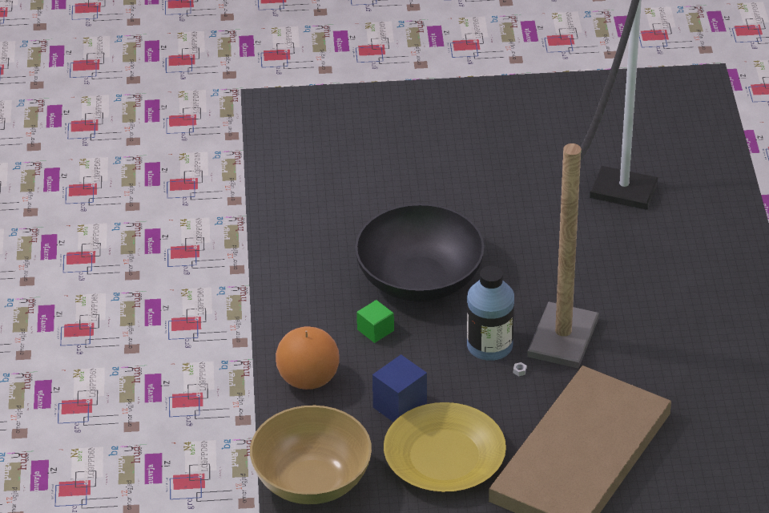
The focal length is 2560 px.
> To pick up the plate @ (444, 446), how wide is it across?
approx. 15 cm
> How wide must the gripper open to fit around the bottle?
approx. 6 cm
> Depth reading at the block @ (399, 388)?
approx. 328 cm
> Could you estimate how far the plate @ (444, 446) is from the camera?
approx. 328 cm
> What distance separates the bottle from the camera?
approx. 334 cm
> Compute the depth of the box @ (581, 447) in camera coordinates.
approx. 324 cm
